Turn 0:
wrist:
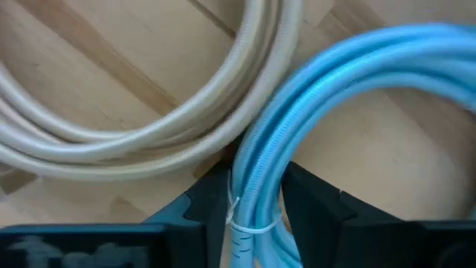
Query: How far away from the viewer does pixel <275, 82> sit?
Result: roughly 8.5 centimetres
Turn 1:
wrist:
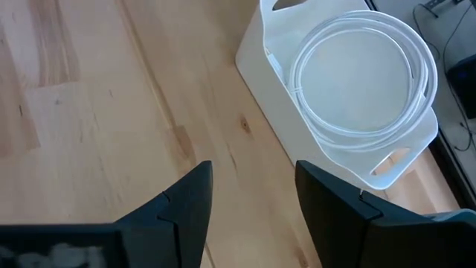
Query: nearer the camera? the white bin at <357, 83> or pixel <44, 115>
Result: pixel <44, 115>
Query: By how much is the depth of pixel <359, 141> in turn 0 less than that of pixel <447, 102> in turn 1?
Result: 190.9 centimetres
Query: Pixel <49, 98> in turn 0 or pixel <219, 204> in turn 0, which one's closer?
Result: pixel <219, 204> in turn 0
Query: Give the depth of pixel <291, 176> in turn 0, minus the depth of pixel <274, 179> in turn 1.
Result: -15.7 centimetres
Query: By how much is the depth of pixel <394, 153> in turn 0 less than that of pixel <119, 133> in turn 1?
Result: 10.2 centimetres
